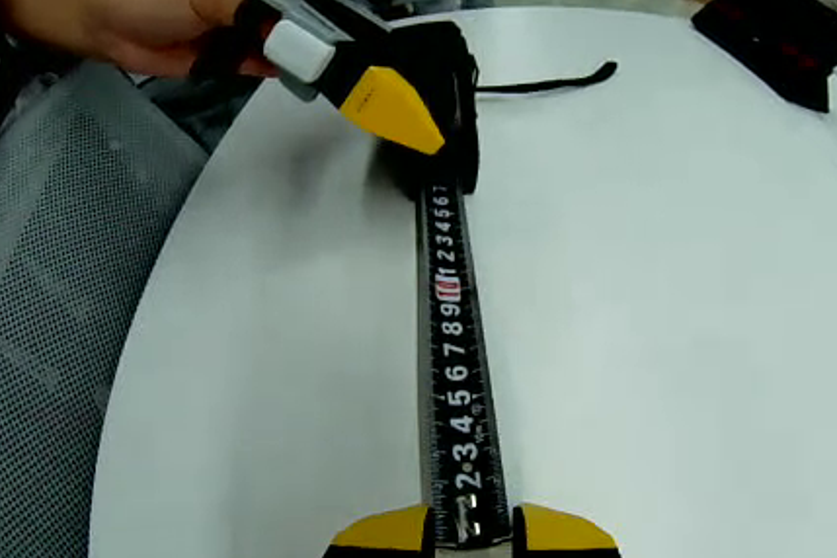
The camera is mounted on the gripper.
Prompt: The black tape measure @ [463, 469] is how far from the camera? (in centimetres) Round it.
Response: 12 cm.

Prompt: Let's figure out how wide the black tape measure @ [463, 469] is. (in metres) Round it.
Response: 0.02 m.

